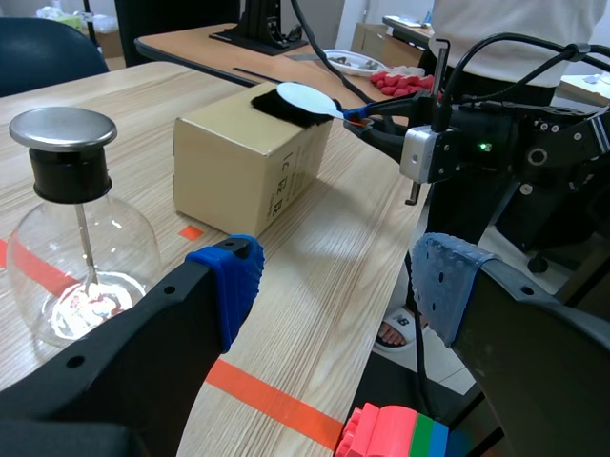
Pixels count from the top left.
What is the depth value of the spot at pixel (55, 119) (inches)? 7.9 in
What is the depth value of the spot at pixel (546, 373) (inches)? 3.1 in
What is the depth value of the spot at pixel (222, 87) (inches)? 27.7 in
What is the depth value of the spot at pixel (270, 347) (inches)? 11.7 in
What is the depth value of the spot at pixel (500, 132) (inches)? 13.3 in
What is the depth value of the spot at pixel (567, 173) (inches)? 12.9 in
